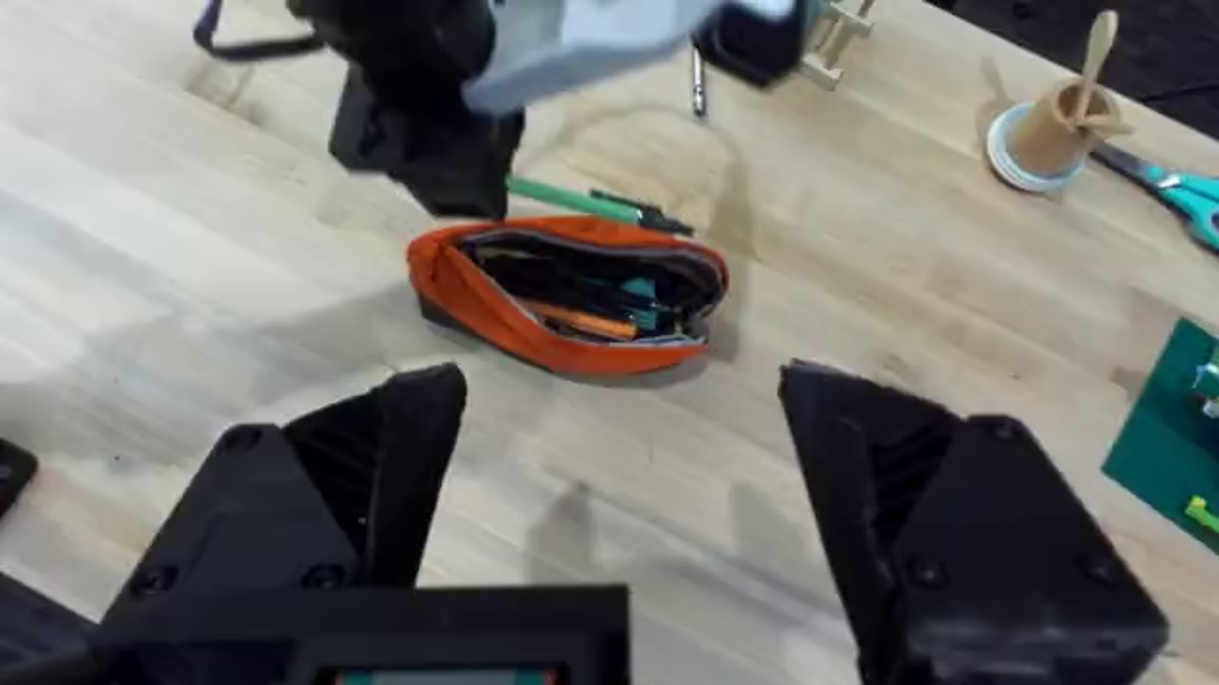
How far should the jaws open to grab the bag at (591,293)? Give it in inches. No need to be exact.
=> Looks like 4 inches.
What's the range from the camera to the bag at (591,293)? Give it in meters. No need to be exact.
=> Roughly 0.52 meters from the viewpoint.
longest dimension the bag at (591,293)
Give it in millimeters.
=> My estimate is 220 millimeters.
